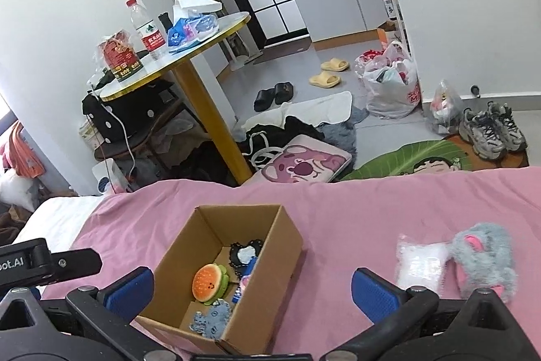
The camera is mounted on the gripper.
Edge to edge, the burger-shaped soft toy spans 0.05 meters.
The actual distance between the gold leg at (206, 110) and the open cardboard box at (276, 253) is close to 0.81 meters.
